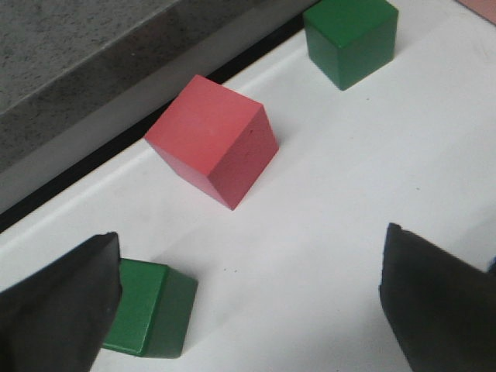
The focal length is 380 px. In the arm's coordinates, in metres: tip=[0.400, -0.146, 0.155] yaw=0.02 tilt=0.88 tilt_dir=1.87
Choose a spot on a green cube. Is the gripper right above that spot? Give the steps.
Green cube: pixel (350, 32)
Spot straight below the gripper: (311, 326)
Gap right in the picture ≈ 0.045 m
Gap up in the picture ≈ 0.181 m
Picture right, in the arm's axes = (cos(yaw), sin(yaw)) = (cos(0.02), sin(0.02)) = (1.000, 0.020)
Picture up, in the arm's axes = (-sin(yaw), cos(yaw)) = (-0.020, 1.000)
Move = gap right * picture right + gap up * picture up = 0.045 * (1.000, 0.020) + 0.181 * (-0.020, 1.000) = (0.041, 0.182) m
Goal = tip + move = (0.400, -0.146) + (0.041, 0.182) = (0.441, 0.036) m
Distance to move = sqrt(0.041^2 + 0.182^2) = 0.187 m
Lined up (within 0.02 m)? 0.187 >= 0.02, so no
